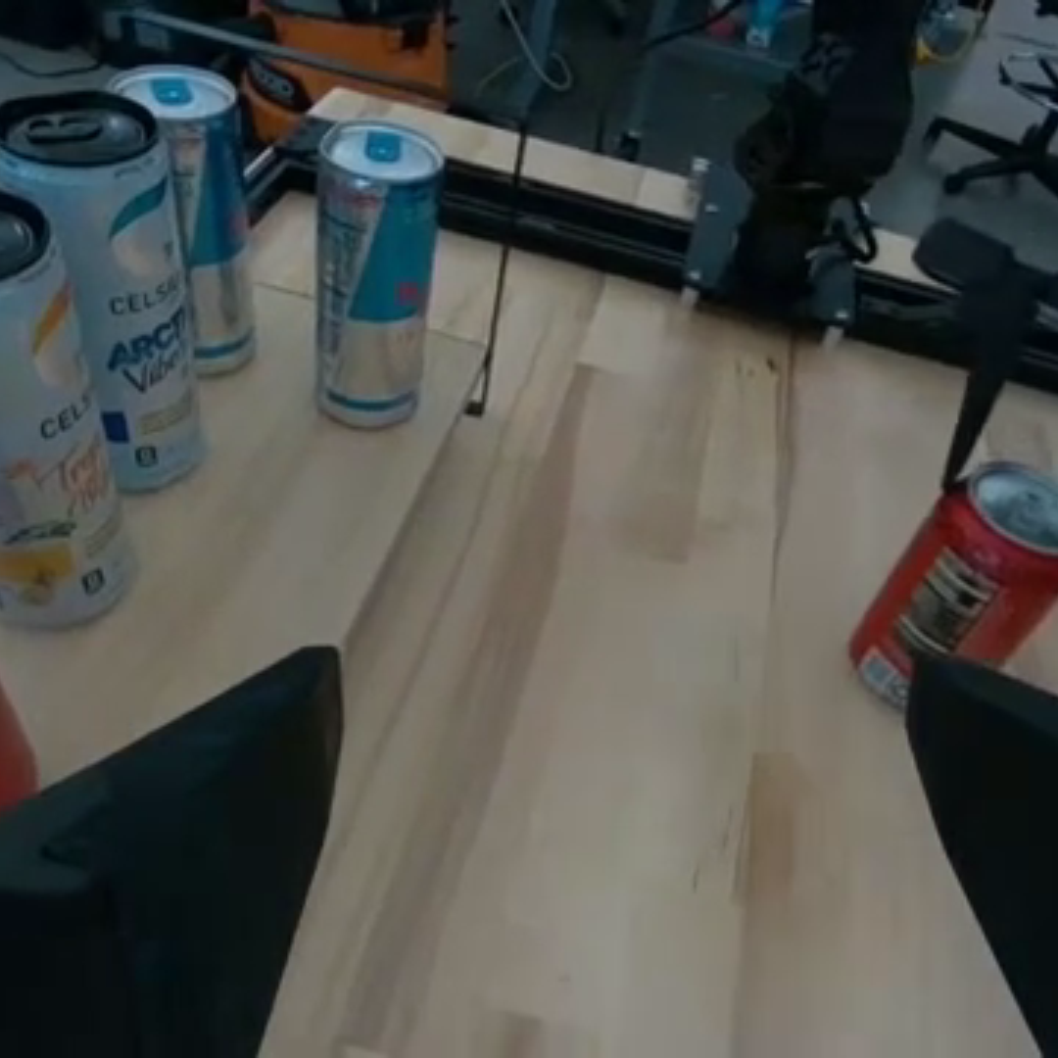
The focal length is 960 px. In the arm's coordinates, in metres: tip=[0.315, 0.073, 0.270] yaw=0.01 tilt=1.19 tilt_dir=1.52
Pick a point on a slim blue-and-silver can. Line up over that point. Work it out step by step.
Slim blue-and-silver can: at (189, 98)
Where the gripper would land: below the image
Offset right in the image: about -0.161 m
Offset up in the image: about 0.350 m
Image right, in the arm's axes = (cos(yaw), sin(yaw)) = (cos(0.01), sin(0.01)) = (1.000, 0.010)
Image up, in the arm's axes = (-sin(yaw), cos(yaw)) = (-0.010, 1.000)
Move = offset right * image right + offset up * image up = -0.161 * (1.000, 0.010) + 0.350 * (-0.010, 1.000) = (-0.165, 0.348) m
Goal = tip + move = (0.315, 0.073) + (-0.165, 0.348) = (0.150, 0.421) m
Distance to move = sqrt((-0.165)^2 + 0.348^2) = 0.385 m
Lined up before the move (within 0.02 m)? 0.385 >= 0.02, so no
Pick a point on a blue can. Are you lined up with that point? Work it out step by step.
Blue can: at (377, 160)
Where the gripper would land: below the image
Offset right in the image: about -0.078 m
Offset up in the image: about 0.326 m
Image right, in the arm's axes = (cos(yaw), sin(yaw)) = (cos(0.01), sin(0.01)) = (1.000, 0.010)
Image up, in the arm's axes = (-sin(yaw), cos(yaw)) = (-0.010, 1.000)
Move = offset right * image right + offset up * image up = -0.078 * (1.000, 0.010) + 0.326 * (-0.010, 1.000) = (-0.081, 0.325) m
Goal = tip + move = (0.315, 0.073) + (-0.081, 0.325) = (0.234, 0.398) m
Distance to move = sqrt((-0.081)^2 + 0.325^2) = 0.335 m
Lined up (within 0.02 m)? 0.335 >= 0.02, so no
